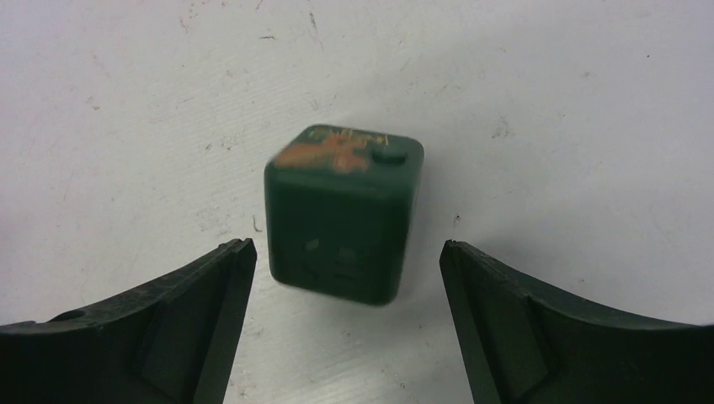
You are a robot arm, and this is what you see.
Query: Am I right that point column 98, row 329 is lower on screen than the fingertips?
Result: yes
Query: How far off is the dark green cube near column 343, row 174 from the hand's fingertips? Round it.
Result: about 3 cm
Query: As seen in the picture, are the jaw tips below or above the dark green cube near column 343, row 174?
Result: below
